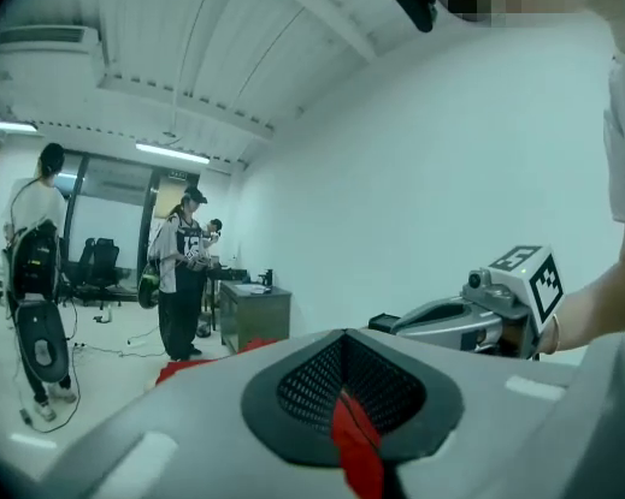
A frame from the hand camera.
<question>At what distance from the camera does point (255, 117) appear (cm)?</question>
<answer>about 216.7 centimetres</answer>
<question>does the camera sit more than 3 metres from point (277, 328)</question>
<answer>nope</answer>
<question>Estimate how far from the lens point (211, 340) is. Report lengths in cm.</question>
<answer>about 195.6 centimetres</answer>
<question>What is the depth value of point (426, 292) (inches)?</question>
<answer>about 29.8 inches</answer>
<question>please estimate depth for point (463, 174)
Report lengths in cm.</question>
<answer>about 64.2 centimetres</answer>
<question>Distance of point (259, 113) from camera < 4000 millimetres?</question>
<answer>yep</answer>
